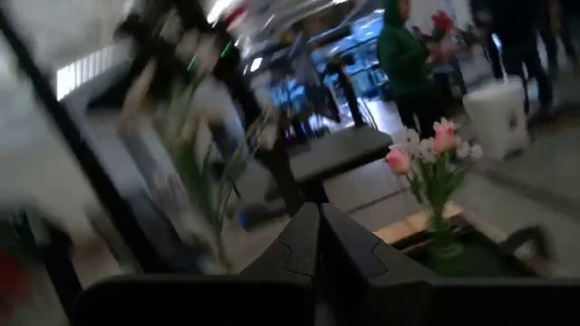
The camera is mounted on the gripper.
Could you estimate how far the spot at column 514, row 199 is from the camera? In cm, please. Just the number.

215

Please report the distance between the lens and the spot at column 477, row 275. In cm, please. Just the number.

59

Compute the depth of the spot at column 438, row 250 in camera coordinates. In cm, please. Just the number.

59

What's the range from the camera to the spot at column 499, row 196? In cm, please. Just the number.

224

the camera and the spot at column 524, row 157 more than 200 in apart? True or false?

False.

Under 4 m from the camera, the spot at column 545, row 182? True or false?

True.

